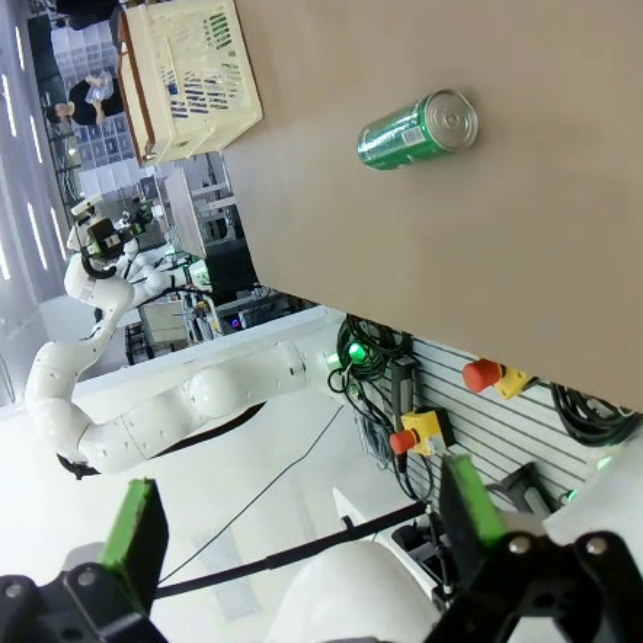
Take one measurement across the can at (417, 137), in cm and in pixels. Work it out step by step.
Real size ≈ 4.6 cm
Opposite edges: (409, 106), (424, 160)
Apparent size = √((424 − 409)² + (160 − 106)²) = 56 px
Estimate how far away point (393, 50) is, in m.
0.47
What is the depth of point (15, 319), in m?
4.00
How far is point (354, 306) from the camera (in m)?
0.78
